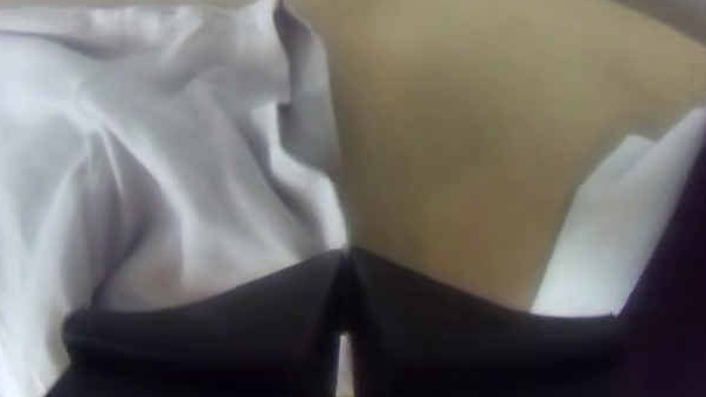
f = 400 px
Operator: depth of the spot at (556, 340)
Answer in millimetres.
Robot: 39 mm
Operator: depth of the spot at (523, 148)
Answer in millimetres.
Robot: 134 mm
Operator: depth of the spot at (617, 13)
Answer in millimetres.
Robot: 137 mm
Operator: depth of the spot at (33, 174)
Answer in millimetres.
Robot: 151 mm
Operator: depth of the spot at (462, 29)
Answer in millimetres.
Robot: 145 mm
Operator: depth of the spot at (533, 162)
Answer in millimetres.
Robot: 133 mm
